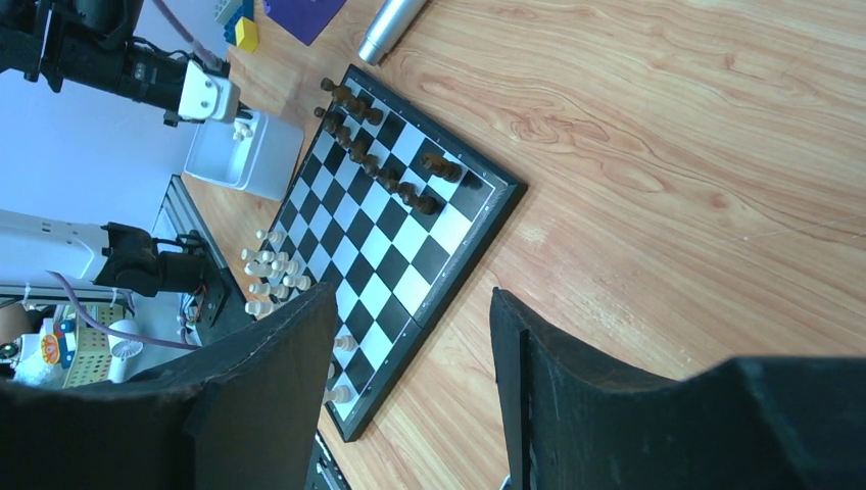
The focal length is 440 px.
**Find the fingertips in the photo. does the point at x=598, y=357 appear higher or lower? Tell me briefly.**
In the photo, the point at x=598, y=357 appears lower than the fingertips.

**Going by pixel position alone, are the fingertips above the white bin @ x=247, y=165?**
No.

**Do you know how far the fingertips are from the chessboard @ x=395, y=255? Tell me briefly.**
Measured from the fingertips, the chessboard is 9.7 inches away.

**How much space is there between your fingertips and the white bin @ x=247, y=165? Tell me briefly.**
The white bin sits 17.5 inches from the gripper's fingertips.

